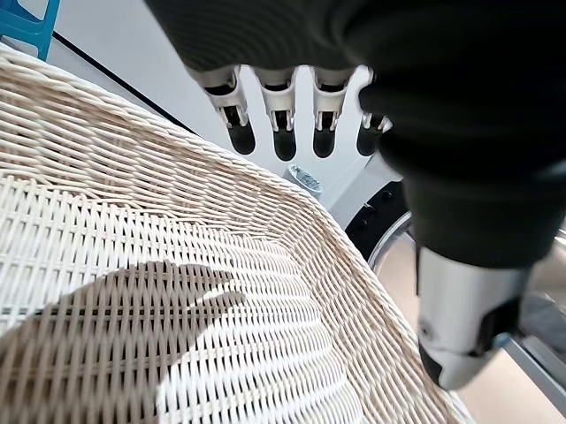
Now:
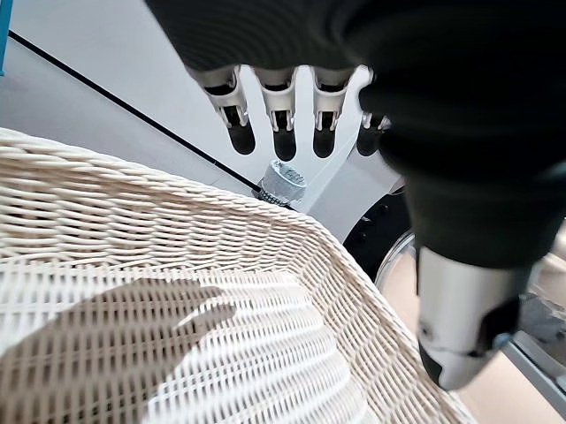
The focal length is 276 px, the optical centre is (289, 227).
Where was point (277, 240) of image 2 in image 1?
[268, 208]
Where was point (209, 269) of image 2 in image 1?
[192, 224]
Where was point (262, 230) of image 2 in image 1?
[251, 194]
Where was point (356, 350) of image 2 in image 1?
[340, 324]
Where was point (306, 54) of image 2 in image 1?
on the gripper
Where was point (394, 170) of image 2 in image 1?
on the gripper
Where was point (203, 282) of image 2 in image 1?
[185, 235]
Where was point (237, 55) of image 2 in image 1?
on the gripper
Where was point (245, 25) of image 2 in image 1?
on the gripper
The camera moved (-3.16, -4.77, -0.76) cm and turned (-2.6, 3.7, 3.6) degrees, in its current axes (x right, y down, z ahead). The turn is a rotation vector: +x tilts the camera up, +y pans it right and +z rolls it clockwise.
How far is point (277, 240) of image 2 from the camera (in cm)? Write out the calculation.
Same point in image 1: (268, 208)
Lens distortion: small
Corrected for the turn = (268, 208) rotated by (2.6, -3.7, -3.6) degrees = (248, 197)
Disparity in y = 197 - 240 = -43 px
Pixels from centre = 197 - 227 = -30 px
Depth = (focal length · move down - pixels from centre · move ahead) / disparity = (276 · (-4.77) - (-30) · (-0.76)) / (-43) = (-1316.52 - 22.8) / (-43) = -1339.32 / (-43) = 31.1 cm
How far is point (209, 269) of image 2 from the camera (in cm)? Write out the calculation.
Same point in image 1: (192, 224)
Lens distortion: small
Corrected for the turn = (192, 224) rotated by (2.6, -3.7, -3.6) degrees = (171, 218)
Disparity in y = 218 - 269 = -51 px
Pixels from centre = 218 - 227 = -9 px
Depth = (focal length · move down - pixels from centre · move ahead) / disparity = (276 · (-4.77) - (-9) · (-0.76)) / (-51) = (-1316.52 - 6.84) / (-51) = -1323.36 / (-51) = 25.9 cm
